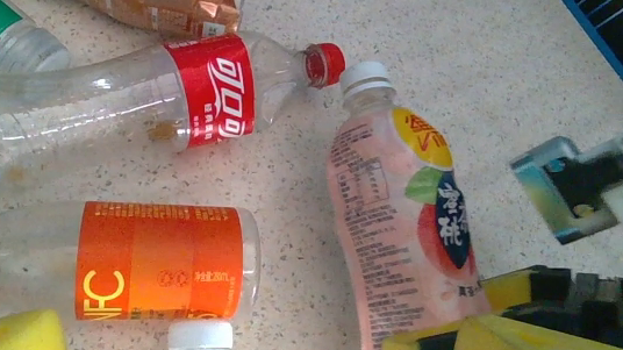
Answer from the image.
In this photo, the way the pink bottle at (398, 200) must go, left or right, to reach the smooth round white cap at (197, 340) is left.
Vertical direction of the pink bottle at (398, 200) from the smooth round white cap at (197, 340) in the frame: up
